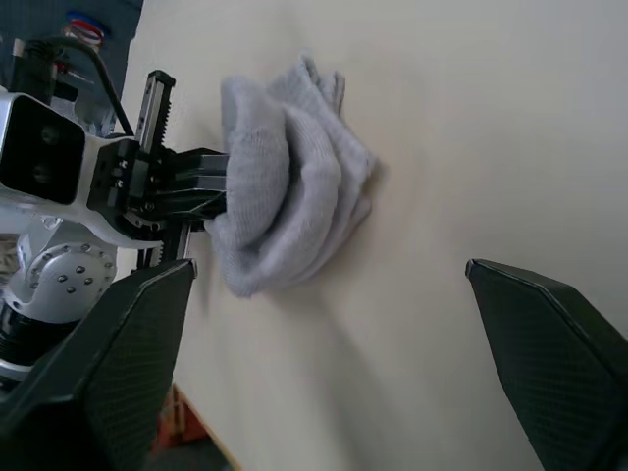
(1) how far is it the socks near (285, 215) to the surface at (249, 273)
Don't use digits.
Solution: one inch
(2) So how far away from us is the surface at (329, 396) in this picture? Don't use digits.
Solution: six inches
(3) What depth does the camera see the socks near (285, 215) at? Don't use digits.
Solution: six inches
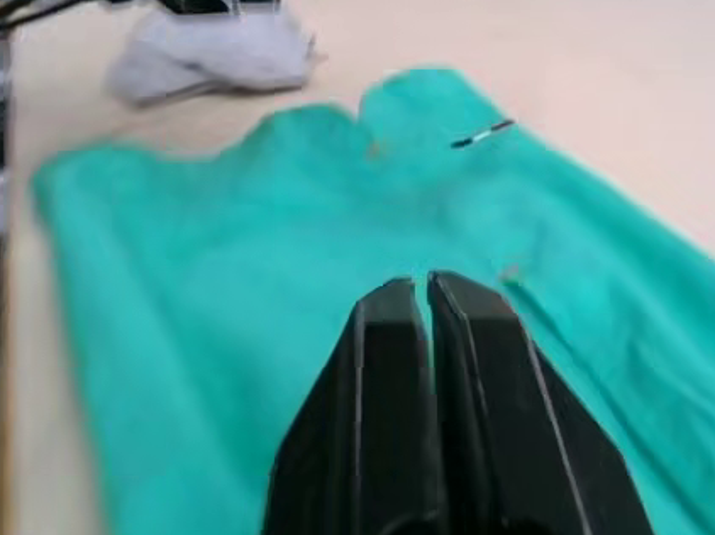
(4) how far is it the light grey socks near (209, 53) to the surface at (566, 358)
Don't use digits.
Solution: thirteen inches
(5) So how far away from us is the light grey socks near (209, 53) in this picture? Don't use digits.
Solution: eighteen inches
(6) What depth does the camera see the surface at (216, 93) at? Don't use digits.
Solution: sixteen inches
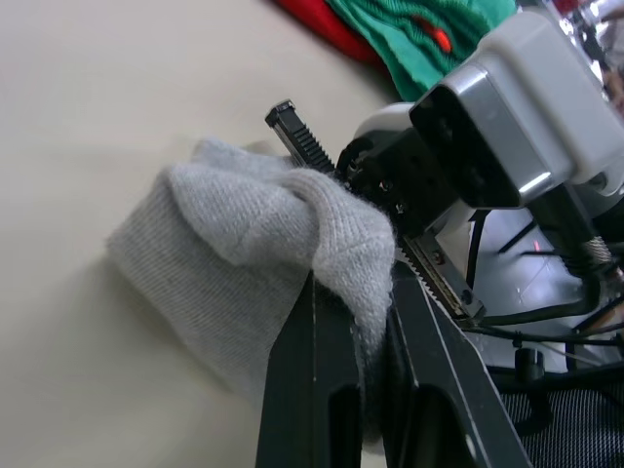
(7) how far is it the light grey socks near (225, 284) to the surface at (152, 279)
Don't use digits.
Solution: one inch
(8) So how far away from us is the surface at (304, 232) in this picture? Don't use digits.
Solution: three inches
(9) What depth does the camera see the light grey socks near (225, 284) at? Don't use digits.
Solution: four inches
